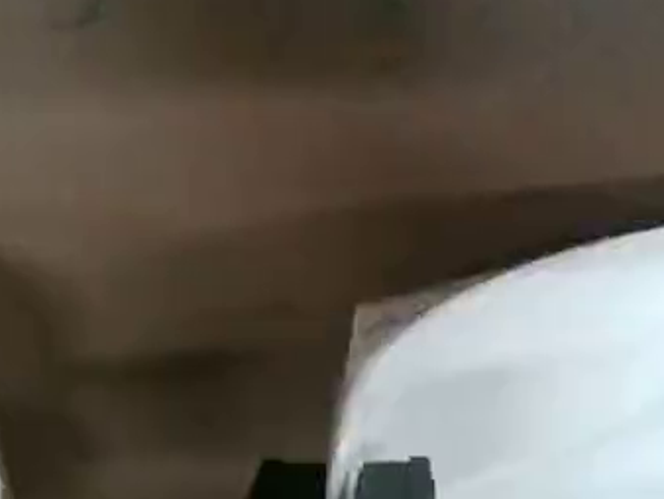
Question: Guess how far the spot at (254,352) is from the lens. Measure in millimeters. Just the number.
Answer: 185

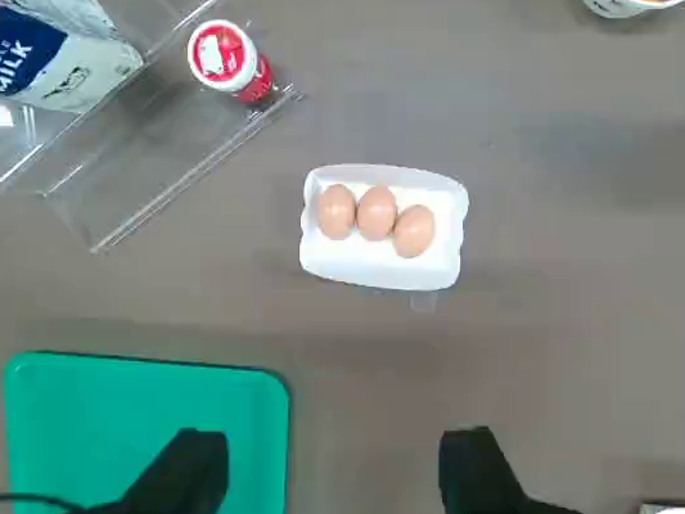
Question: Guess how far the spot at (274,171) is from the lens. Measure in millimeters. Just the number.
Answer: 553

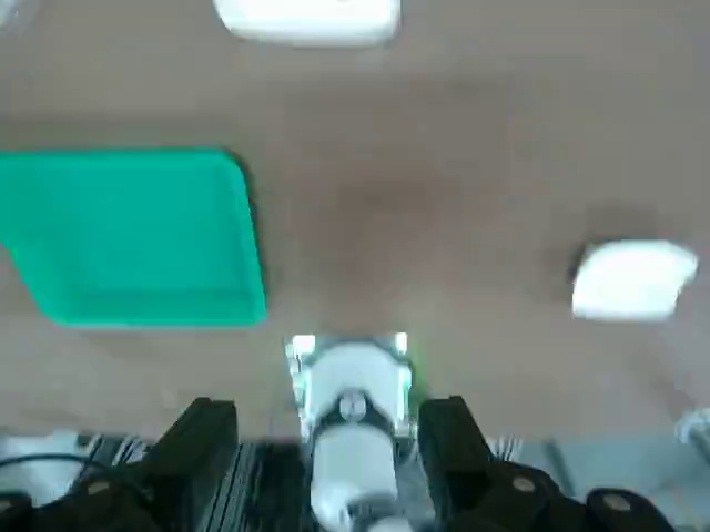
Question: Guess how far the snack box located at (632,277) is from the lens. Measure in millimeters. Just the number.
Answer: 564

